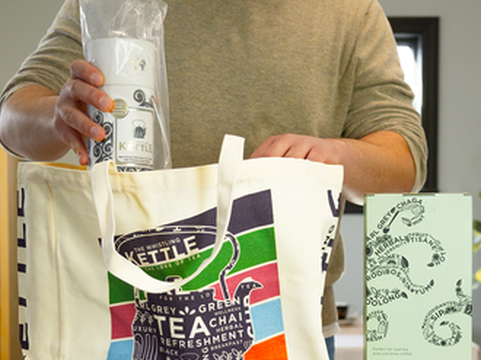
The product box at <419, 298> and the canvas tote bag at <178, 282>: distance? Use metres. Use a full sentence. The vector from the product box at <419, 298> to the canvas tote bag at <178, 282> has a length of 0.293 m.
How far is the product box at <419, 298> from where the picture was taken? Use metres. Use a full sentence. Along the camera's viewing axis, the product box at <419, 298> is 1.203 m out.
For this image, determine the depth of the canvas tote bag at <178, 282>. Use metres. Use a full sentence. The distance between the lens and the canvas tote bag at <178, 282> is 1.091 m.
